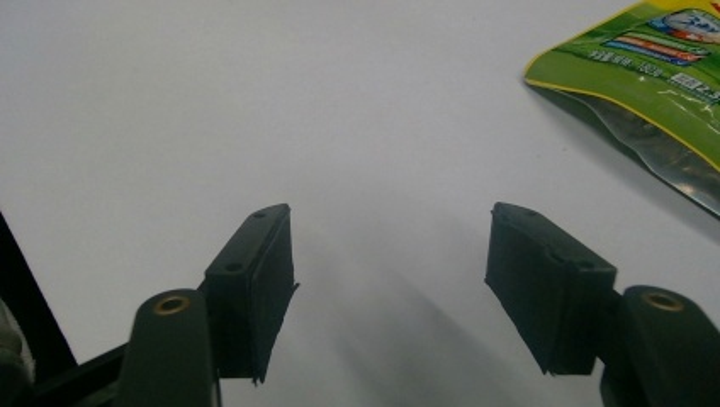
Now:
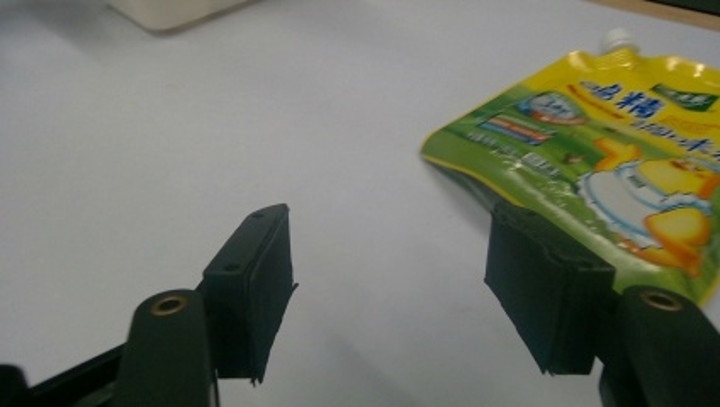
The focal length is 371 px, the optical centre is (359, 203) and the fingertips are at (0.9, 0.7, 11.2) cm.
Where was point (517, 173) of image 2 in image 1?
[665, 96]
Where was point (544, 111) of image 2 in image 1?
[687, 29]
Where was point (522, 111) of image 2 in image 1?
[658, 28]
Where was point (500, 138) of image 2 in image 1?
[635, 57]
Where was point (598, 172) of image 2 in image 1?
out of view
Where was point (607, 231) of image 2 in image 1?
out of view
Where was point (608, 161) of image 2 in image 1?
out of view
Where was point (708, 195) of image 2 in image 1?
out of view
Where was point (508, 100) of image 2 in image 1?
[632, 20]
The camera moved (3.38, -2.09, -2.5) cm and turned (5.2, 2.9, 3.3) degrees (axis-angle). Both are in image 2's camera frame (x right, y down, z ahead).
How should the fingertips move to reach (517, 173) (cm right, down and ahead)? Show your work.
Same point in image 1: (665, 96)
Lens distortion: small
Corrected for the turn = (665, 96) rotated by (-5.2, -2.9, -3.3) degrees = (623, 119)
Disparity in x = 623 - 517 = 106 px
Pixels from centre = 623 - 359 = 264 px
Depth = (focal length * move right - pixels from centre * move ahead) / disparity = (371 * 3.38 - 264 * (-2.5)) / 106 = (1253.98 - (-660)) / 106 = 1913.98 / 106 = 18.1 cm
Right of the camera = (x - centre x) * depth / focal length = (517 - 359) * 18.1 / 371 = 7.7 cm
Down from the camera = (y - centre y) * depth / focal length = (173 - 203) * 18.1 / 371 = -1.5 cm
Offset = (right, down, depth) - fingertips = (7.7, -1.5, 18.1) - (0.9, 0.7, 11.2) = (6.8, -2.2, 6.9) cm
Would closing now pinch that exact spot? no
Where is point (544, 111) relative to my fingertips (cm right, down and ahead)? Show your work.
Same point in image 1: (687, 29)
Lens distortion: small
Corrected for the turn = (687, 29) rotated by (-5.2, -2.9, -3.3) degrees = (635, 58)
Disparity in x = 635 - 544 = 91 px
Pixels from centre = 635 - 359 = 276 px
Depth = (focal length * move right - pixels from centre * move ahead) / disparity = (371 * 3.38 - 276 * (-2.5)) / 91 = (1253.98 - (-690)) / 91 = 1943.98 / 91 = 21.4 cm
Right of the camera = (x - centre x) * depth / focal length = (544 - 359) * 21.4 / 371 = 10.7 cm
Down from the camera = (y - centre y) * depth / focal length = (111 - 203) * 21.4 / 371 = -5.3 cm
Offset = (right, down, depth) - fingertips = (10.7, -5.3, 21.4) - (0.9, 0.7, 11.2) = (9.8, -6.0, 10.2) cm
Would closing now pinch that exact spot? no
